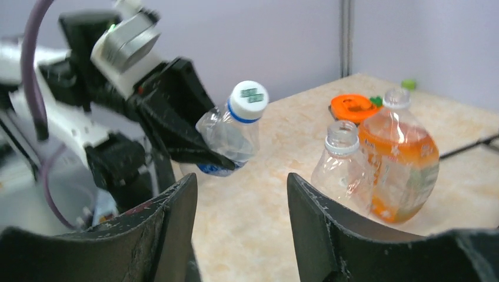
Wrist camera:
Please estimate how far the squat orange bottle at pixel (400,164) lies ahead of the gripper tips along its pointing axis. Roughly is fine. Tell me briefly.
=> Approx. 10 cm.
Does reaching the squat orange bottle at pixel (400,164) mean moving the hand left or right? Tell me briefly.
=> Right!
